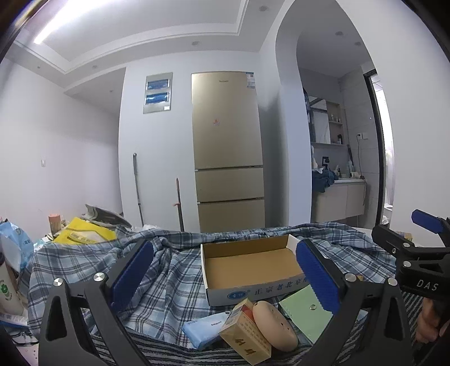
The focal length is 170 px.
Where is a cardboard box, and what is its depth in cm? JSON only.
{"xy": [256, 268], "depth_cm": 35.1}
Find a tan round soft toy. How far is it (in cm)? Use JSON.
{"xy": [270, 322], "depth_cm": 13.7}
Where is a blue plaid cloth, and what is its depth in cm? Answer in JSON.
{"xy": [169, 298], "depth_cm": 23.5}
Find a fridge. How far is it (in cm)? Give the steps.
Location: (225, 118)
Edge pixels: (194, 153), (261, 149)
Size in the image = √((261 - 194)² + (153 - 149)²) = 67 px
Physical size ≈ 51.4 cm
Depth = focal length · physical size / size in the image = 170 · 51.4 / 67 = 130.4 cm
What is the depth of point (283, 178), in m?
1.517
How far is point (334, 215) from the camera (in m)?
1.490
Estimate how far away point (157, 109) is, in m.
1.642
